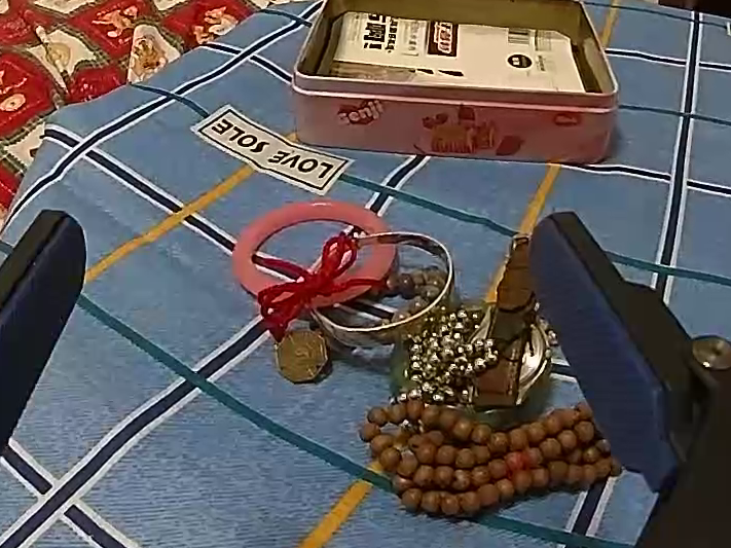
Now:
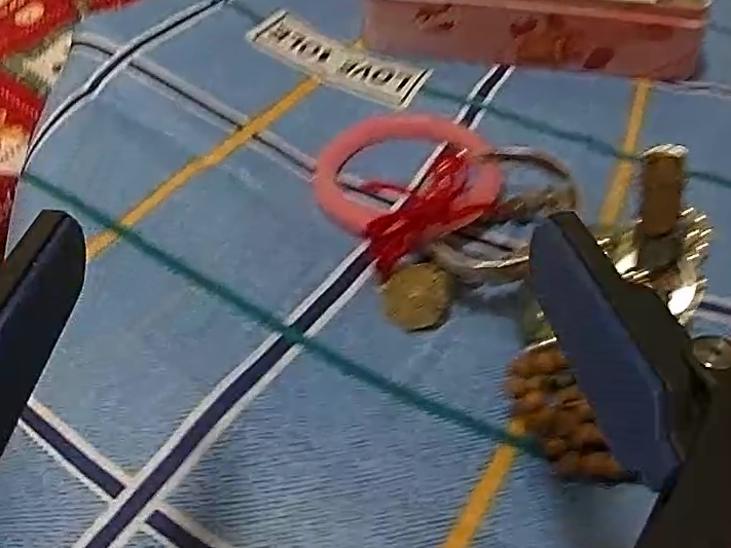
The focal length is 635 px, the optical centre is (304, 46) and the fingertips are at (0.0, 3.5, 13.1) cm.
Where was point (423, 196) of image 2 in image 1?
[311, 272]
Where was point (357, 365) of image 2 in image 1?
[246, 407]
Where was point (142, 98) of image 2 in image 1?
[98, 182]
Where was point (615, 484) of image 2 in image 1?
[455, 519]
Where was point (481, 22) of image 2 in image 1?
[398, 116]
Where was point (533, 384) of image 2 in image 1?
[384, 430]
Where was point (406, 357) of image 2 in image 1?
[290, 403]
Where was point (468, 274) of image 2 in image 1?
[345, 337]
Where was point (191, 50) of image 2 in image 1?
[144, 141]
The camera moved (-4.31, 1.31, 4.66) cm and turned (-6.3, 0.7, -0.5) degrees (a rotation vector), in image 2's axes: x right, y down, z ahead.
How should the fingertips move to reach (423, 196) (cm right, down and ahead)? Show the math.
In image 1: (311, 272)
Lens distortion: small
Corrected for the turn = (311, 272) rotated by (6.3, -0.7, 0.5) degrees = (302, 196)
Parallax in x = 302 - 423 = -121 px
Pixels from centre = 302 - 304 = -2 px
Depth = (focal length * move right - pixels from centre * move ahead) / parallax = (635 * (-4.31) - (-2) * 4.66) / (-121) = (-2736.85 - (-9.32)) / (-121) = -2727.53 / (-121) = 22.5 cm
Right of the camera: about 4.4 cm
Down from the camera: about 5.5 cm
From the fingertips = (right, down, depth) - fingertips = (4.4, 5.5, 22.5) - (0.0, 3.5, 13.1) = (4.4, 2.0, 9.4) cm
Would closing now pinch that exact spot? no
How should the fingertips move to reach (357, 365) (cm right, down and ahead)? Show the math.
In image 1: (246, 407)
Lens distortion: too large to triangulate
Depth by eye: about 18.2 cm
Right of the camera: about 1.7 cm
Down from the camera: about 10.1 cm
From the fingertips = (right, down, depth) - fingertips = (1.7, 10.1, 18.2) - (0.0, 3.5, 13.1) = (1.7, 6.6, 5.1) cm
Would closing now pinch that exact spot? no
